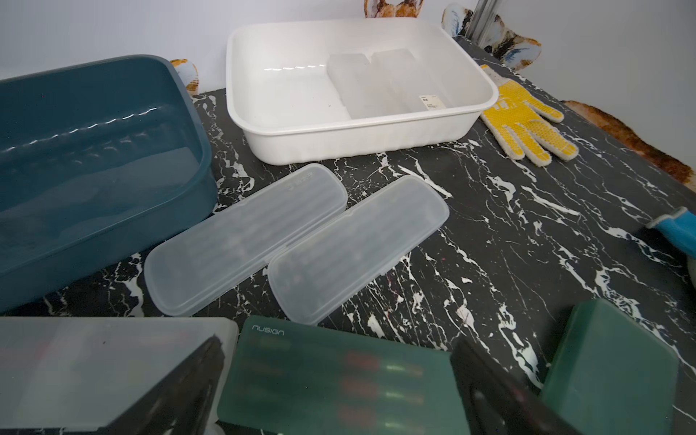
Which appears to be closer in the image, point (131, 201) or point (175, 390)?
point (175, 390)

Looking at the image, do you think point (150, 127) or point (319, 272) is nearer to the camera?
point (319, 272)

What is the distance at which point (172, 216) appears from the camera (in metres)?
0.228

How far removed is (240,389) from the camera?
0.183 metres

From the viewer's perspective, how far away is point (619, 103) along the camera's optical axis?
441mm

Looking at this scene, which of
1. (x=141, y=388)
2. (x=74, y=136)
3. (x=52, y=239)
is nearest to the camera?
(x=141, y=388)

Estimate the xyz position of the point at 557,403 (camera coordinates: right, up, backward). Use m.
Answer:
(0.171, -0.142, -0.192)

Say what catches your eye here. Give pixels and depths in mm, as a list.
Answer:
- black marble table [527,233]: 298 mm
- yellow glove [523,124]: 396 mm
- white box [358,139]: 296 mm
- teal box [94,241]: 198 mm

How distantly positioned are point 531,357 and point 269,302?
252 millimetres

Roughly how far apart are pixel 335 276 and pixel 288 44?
1.184 ft

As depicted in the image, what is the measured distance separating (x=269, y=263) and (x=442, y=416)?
0.188m

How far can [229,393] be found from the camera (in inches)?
7.17

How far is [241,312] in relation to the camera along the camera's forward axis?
23.4cm

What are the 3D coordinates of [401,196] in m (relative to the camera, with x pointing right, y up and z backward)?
(0.073, 0.017, -0.293)

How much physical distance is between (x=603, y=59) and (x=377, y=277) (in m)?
0.574

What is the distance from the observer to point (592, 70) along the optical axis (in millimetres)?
457

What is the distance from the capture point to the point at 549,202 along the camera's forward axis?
32.5cm

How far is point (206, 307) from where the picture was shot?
0.234 meters
